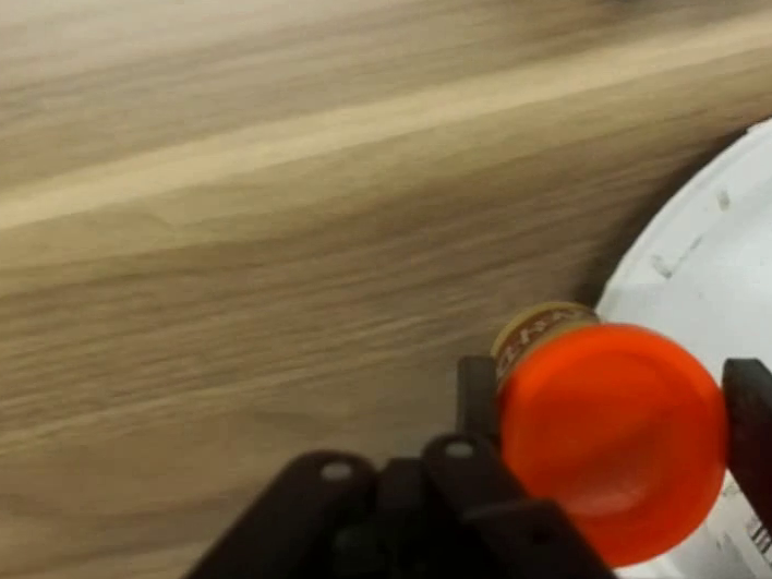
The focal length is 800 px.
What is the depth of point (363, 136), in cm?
23.9
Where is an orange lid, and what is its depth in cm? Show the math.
Location: (611, 402)
Endpoints: (532, 352), (707, 513)
Size in pixels = sqrt((707 - 532)^2 + (513 - 352)^2) = 238 px
Real size ≈ 5.0 cm
Distance = focal length * real size / size in pixels = 800 * 5.0 / 238 = 16.8 cm
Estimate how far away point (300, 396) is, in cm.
26.3
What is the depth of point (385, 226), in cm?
24.8
